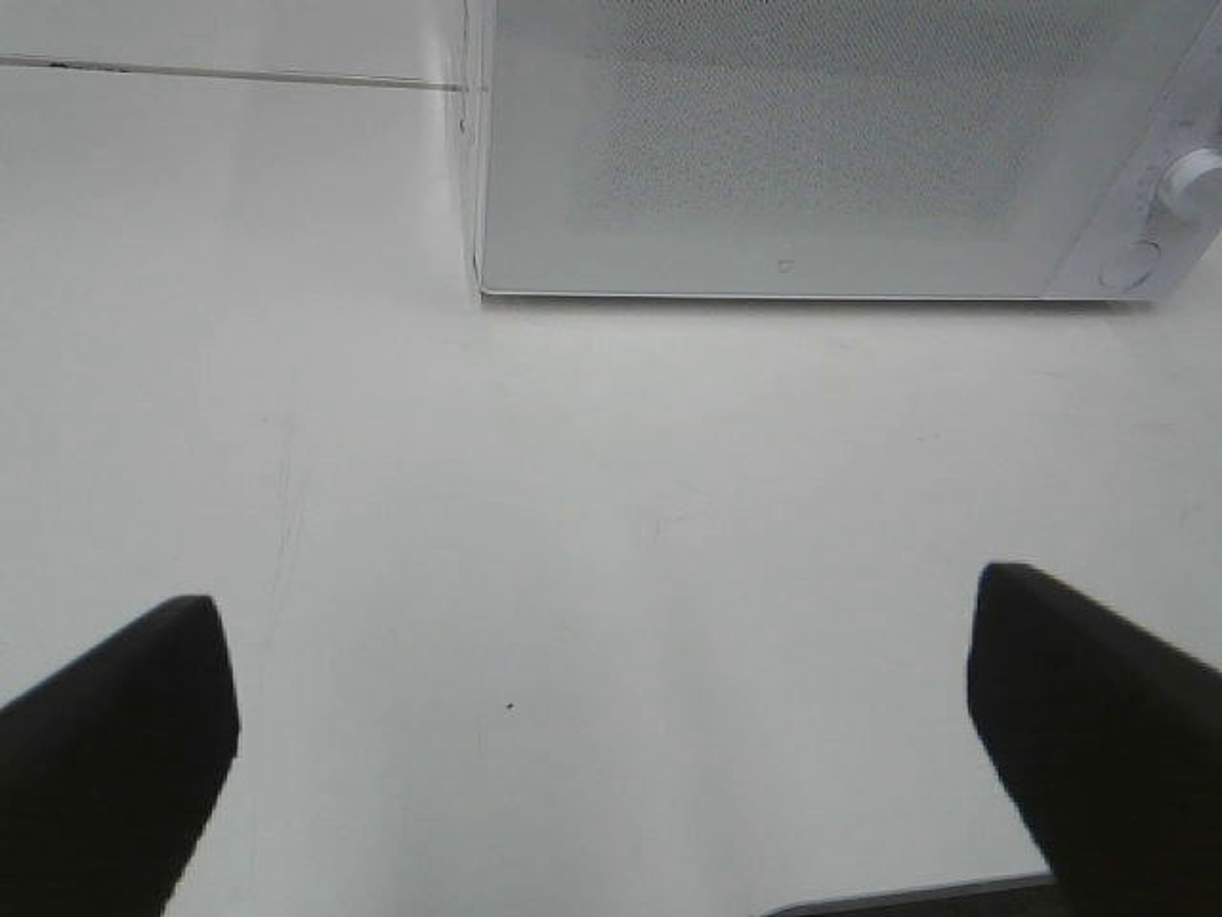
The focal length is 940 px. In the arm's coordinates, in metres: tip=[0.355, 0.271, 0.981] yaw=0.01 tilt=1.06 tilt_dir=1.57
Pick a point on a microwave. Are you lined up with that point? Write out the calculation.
Microwave: pixel (821, 146)
Going straight down, the gripper lands: below the image
Offset right in the image ≈ 0.113 m
Offset up in the image ≈ 0.347 m
Image right, in the arm's axes = (cos(yaw), sin(yaw)) = (cos(0.01), sin(0.01)) = (1.000, 0.010)
Image up, in the arm's axes = (-sin(yaw), cos(yaw)) = (-0.010, 1.000)
Move = offset right * image right + offset up * image up = 0.113 * (1.000, 0.010) + 0.347 * (-0.010, 1.000) = (0.110, 0.348) m
Goal = tip + move = (0.355, 0.271) + (0.110, 0.348) = (0.465, 0.619) m
Length of the move = sqrt(0.110^2 + 0.348^2) = 0.365 m
Lined up (within 0.02 m)? 0.365 >= 0.02, so no
